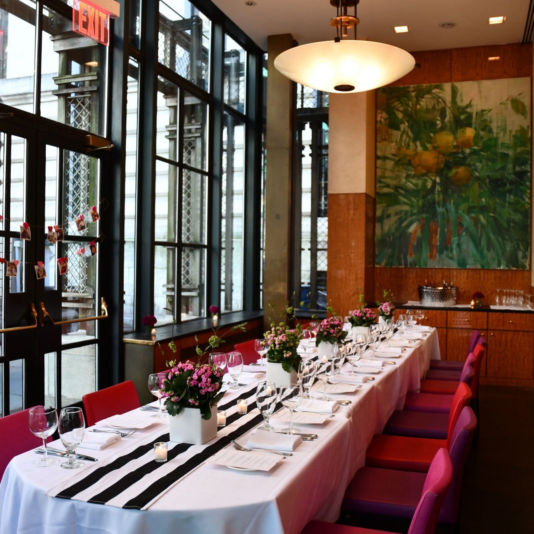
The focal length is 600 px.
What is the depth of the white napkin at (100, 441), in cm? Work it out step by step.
Edge pixels: (83, 437), (120, 439)
Physical size ≈ 15.8 cm
Apparent size = √((120 − 83)² + (439 − 437)²) = 37 px
Distance = focal length × physical size / apparent size = 600 × 15.8 / 37 = 256.2 cm
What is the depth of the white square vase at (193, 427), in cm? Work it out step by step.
Edge pixels: (169, 425), (217, 425)
Physical size ≈ 20.7 cm
Apparent size = 217 − 169 = 48 px
Distance = focal length × physical size / apparent size = 600 × 20.7 / 48 = 258.8 cm
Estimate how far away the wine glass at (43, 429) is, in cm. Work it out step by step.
Edge pixels: (43, 406), (44, 466)
Physical size ≈ 22.7 cm
Apparent size = √((44 − 43)² + (466 − 406)²) = 60 px
Distance = focal length × physical size / apparent size = 600 × 22.7 / 60 = 227.0 cm
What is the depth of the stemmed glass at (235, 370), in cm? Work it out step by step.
Edge pixels: (234, 351), (234, 389)
Physical size ≈ 20.2 cm
Apparent size = 389 − 351 = 38 px
Distance = focal length × physical size / apparent size = 600 × 20.2 / 38 = 318.9 cm
